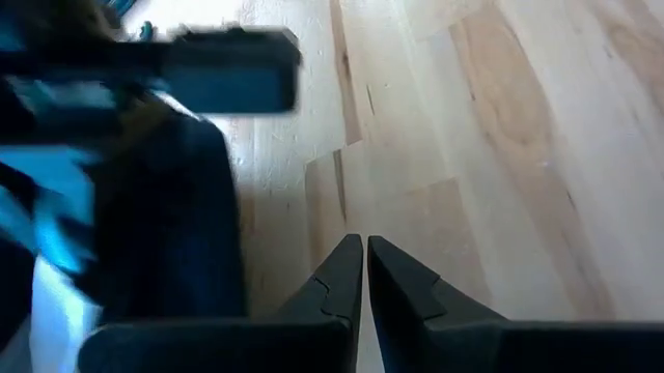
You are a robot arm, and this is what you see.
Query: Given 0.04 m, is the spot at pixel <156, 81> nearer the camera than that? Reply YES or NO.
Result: NO.
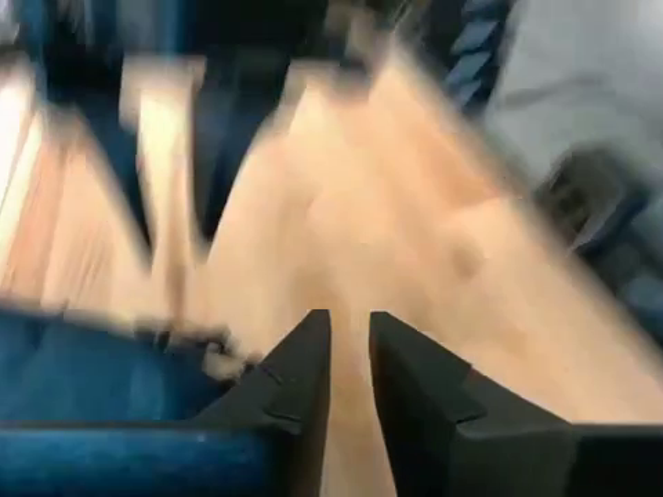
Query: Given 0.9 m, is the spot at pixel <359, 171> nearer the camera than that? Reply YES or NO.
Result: YES.
